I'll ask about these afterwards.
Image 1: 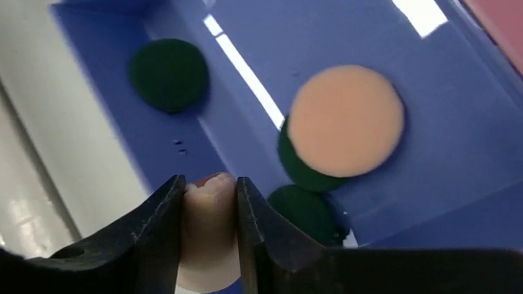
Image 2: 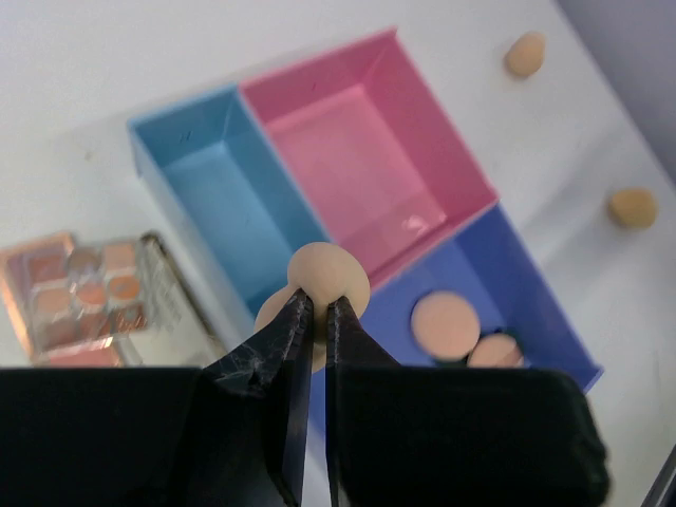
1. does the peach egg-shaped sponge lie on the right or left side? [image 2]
right
